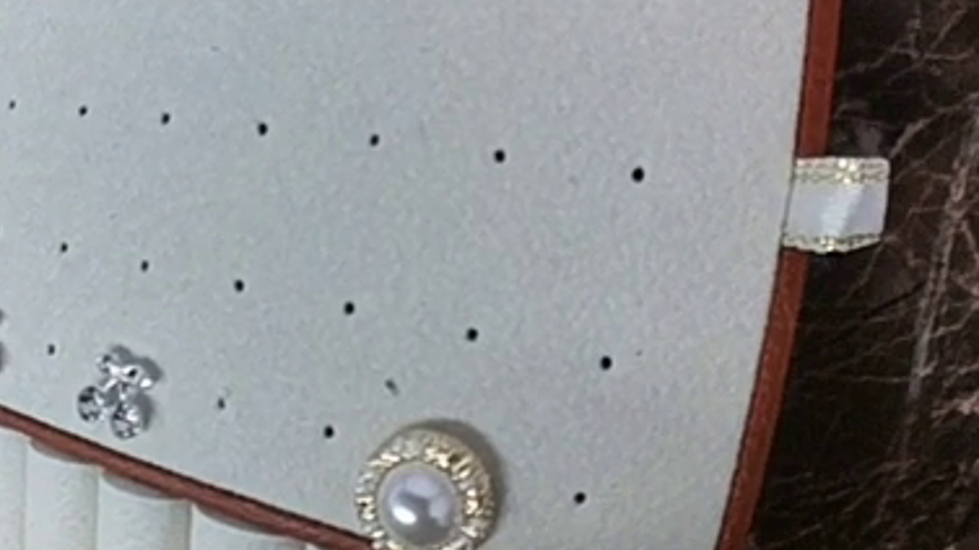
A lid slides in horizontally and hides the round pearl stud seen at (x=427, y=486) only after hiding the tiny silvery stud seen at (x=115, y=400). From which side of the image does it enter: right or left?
left
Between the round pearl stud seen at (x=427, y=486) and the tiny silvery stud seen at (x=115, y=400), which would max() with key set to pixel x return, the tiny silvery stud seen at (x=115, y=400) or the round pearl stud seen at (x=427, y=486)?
the round pearl stud
